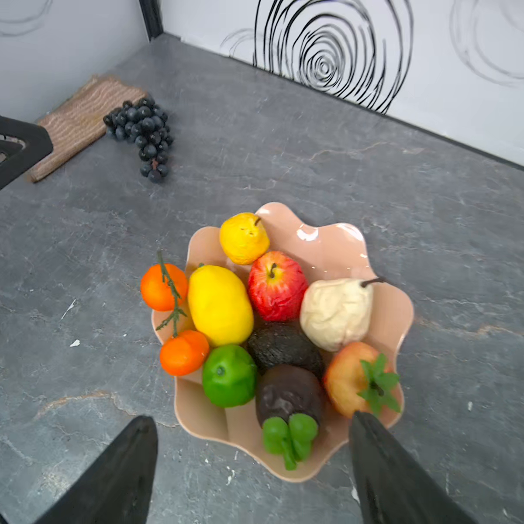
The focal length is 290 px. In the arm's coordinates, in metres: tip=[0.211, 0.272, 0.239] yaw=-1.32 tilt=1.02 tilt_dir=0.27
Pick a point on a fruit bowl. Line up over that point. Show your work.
Fruit bowl: at (336, 236)
Where the gripper would land: (255, 444)
Error right in the image ≈ 0.097 m
Error up in the image ≈ 0.194 m
Image right, in the arm's axes = (cos(yaw), sin(yaw)) = (cos(-1.32), sin(-1.32)) = (0.248, -0.969)
Image up, in the arm's axes = (-sin(yaw), cos(yaw)) = (0.969, 0.248)
Move = error right · image right + error up · image up = 0.097 · (0.248, -0.969) + 0.194 · (0.969, 0.248) = (0.212, -0.046) m
Goal = tip + move = (0.211, 0.272) + (0.212, -0.046) = (0.423, 0.226) m
Distance to move = √(0.212² + (-0.046)²) = 0.217 m
Lined up already (within 0.02 m)? 0.217 ≥ 0.02, so no
